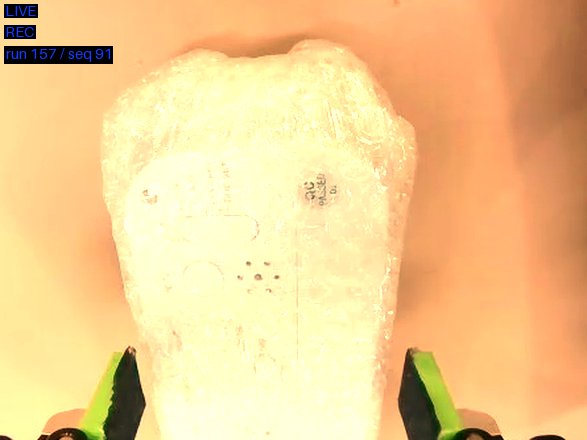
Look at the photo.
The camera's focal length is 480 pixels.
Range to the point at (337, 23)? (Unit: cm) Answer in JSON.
{"answer_cm": 14.5}
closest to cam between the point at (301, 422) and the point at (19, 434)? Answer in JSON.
{"answer": "point at (301, 422)"}
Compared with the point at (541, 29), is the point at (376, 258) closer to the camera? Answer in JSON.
{"answer": true}
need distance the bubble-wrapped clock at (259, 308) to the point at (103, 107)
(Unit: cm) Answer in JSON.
{"answer_cm": 9.1}
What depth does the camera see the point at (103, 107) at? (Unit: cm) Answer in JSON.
{"answer_cm": 15.7}
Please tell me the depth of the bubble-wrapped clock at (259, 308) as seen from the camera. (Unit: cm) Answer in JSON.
{"answer_cm": 12.8}
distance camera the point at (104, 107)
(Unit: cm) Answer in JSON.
{"answer_cm": 15.6}
